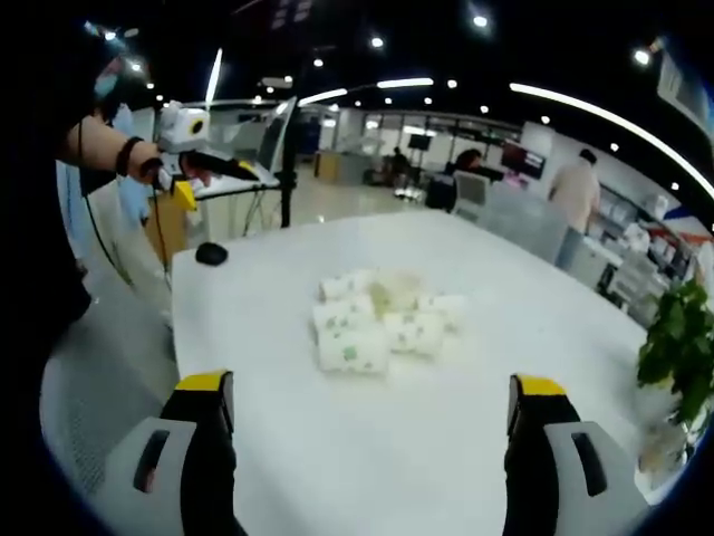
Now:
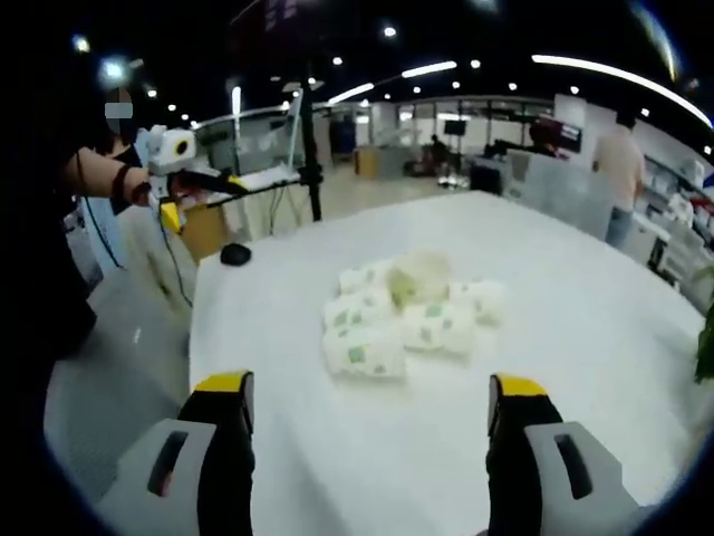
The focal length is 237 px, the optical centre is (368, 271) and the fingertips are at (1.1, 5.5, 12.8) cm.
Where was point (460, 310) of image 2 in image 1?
[430, 319]
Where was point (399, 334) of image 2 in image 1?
[384, 337]
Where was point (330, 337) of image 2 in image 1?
[326, 338]
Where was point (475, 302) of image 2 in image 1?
[442, 313]
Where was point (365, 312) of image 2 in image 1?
[351, 317]
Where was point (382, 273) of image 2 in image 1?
[362, 283]
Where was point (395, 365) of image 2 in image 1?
[380, 362]
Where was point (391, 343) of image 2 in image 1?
[377, 344]
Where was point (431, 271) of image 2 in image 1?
[404, 286]
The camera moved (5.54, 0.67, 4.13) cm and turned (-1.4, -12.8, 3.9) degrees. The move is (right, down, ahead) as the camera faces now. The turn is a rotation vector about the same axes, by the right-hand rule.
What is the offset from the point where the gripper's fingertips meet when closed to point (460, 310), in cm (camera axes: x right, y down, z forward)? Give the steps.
Match in image 1: (430, 319)
Lens distortion: too large to triangulate
Depth ≈ 24.9 cm
Right of the camera ≈ 10.3 cm
Down from the camera ≈ 4.4 cm
From the fingertips = (right, down, depth) - fingertips = (10.3, 4.4, 24.9) - (1.1, 5.5, 12.8) = (9.2, -1.1, 12.1) cm
Between the fingers? no
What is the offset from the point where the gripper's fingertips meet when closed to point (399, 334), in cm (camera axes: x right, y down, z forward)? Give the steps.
Match in image 1: (384, 337)
Lens distortion: small
With the camera's turn undone = (384, 337) rotated by (1.4, 12.8, -3.9) degrees = (443, 330)
Shift in x = 443 - 399 = 44 px
Pixels from centre = 443 - 368 = 75 px
Depth = (focal length * move right - pixels from centre * move ahead) / shift = (237 * 5.54 - 75 * 4.13) / 44 = (1312.98 - 309.75) / 44 = 1003.23 / 44 = 22.8 cm
Right of the camera ≈ 3.1 cm
Down from the camera ≈ 6.2 cm
From the fingertips = (right, down, depth) - fingertips = (3.1, 6.2, 22.8) - (1.1, 5.5, 12.8) = (2.0, 0.7, 10.0) cm
Between the fingers? no
